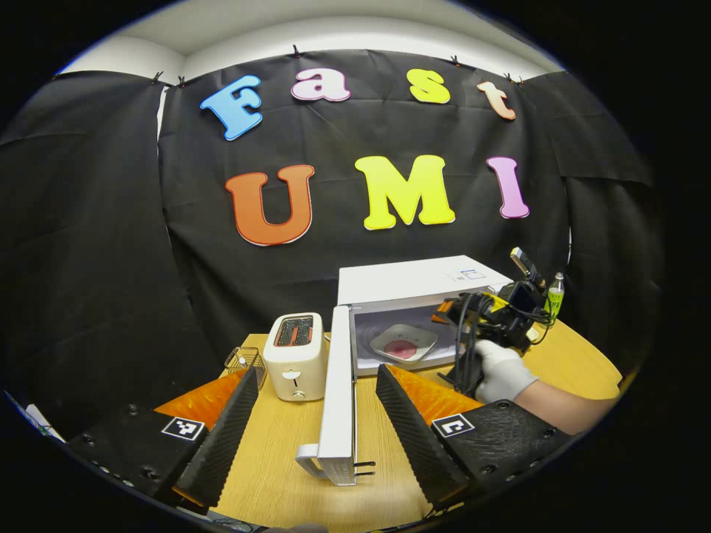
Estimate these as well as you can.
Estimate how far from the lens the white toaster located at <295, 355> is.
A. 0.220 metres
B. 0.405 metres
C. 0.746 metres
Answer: B
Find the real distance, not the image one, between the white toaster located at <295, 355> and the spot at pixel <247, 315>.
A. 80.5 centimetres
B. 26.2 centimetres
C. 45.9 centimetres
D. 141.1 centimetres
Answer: C
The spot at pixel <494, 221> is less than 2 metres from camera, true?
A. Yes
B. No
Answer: A
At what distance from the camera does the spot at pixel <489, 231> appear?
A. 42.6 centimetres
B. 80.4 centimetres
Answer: B
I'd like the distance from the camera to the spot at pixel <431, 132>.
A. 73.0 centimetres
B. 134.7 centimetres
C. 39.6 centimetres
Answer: A
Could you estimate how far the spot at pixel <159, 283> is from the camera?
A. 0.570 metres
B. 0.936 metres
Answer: A
